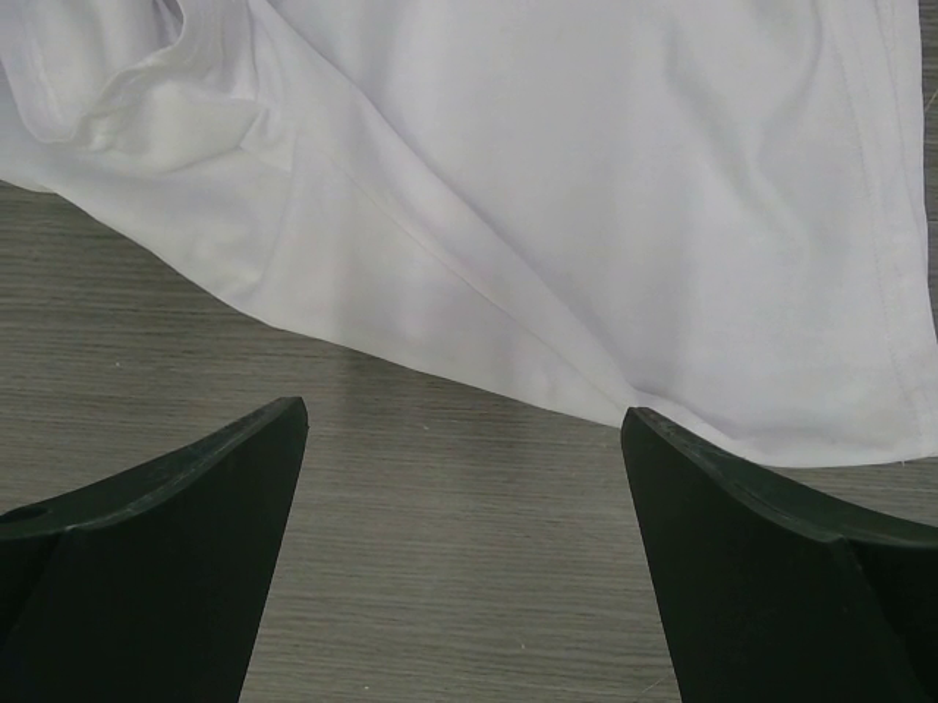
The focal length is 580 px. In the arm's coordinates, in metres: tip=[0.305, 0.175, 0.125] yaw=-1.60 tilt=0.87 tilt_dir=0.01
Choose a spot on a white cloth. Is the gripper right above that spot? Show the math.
White cloth: pixel (588, 208)
Where the gripper would land: (476, 390)
Error right in the picture ≈ 0.049 m
Error up in the picture ≈ 0.080 m
Picture right, in the arm's axes = (cos(yaw), sin(yaw)) = (cos(-1.60), sin(-1.60)) = (-0.029, -1.000)
Picture up, in the arm's axes = (-sin(yaw), cos(yaw)) = (1.000, -0.029)
Move = error right × picture right + error up × picture up = 0.049 × (-0.029, -1.000) + 0.080 × (1.000, -0.029) = (0.079, -0.051) m
Target = tip + move = (0.305, 0.175) + (0.079, -0.051) = (0.384, 0.124) m
Length of the move = √(0.079² + (-0.051)²) = 0.094 m
Lined up (within 0.02 m)? 0.094 ≥ 0.02, so no
